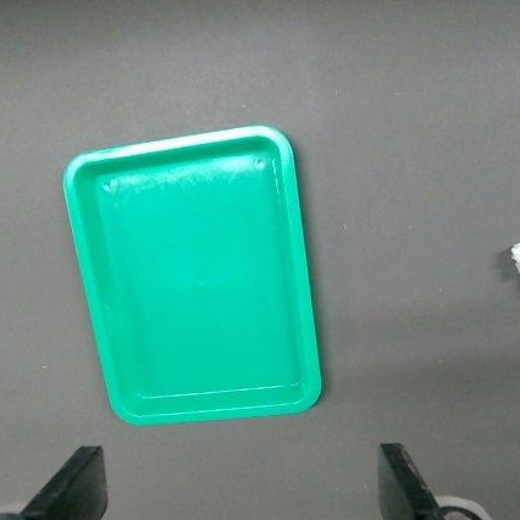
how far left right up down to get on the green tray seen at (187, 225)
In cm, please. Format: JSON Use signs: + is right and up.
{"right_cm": -9.2, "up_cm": 11.3}
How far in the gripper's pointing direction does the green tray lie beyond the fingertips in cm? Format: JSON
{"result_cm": 40.7}
